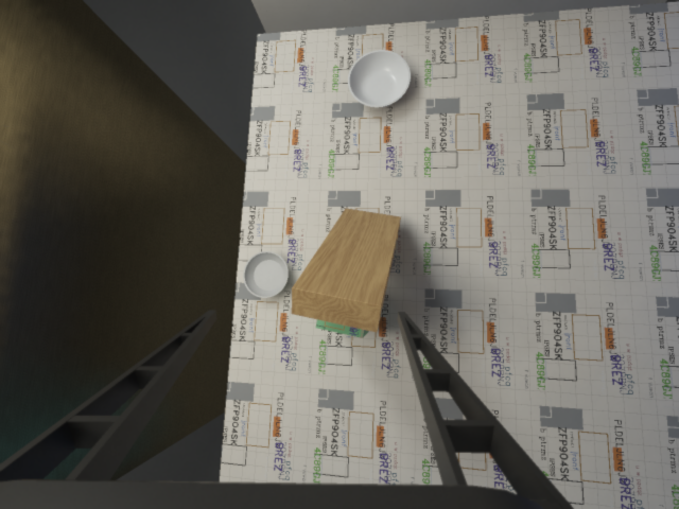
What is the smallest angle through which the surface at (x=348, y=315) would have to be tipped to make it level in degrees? 35°.
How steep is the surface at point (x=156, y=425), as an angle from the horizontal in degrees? 90°.
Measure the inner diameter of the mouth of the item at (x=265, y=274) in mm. 72 mm.
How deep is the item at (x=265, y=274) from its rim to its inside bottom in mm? 14 mm.
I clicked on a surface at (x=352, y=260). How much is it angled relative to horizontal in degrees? 55°.
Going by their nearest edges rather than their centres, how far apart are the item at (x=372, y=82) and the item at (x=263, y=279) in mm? 289 mm.
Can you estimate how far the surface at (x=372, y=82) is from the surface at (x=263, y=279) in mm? 395 mm.
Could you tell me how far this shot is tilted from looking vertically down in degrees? 12°.
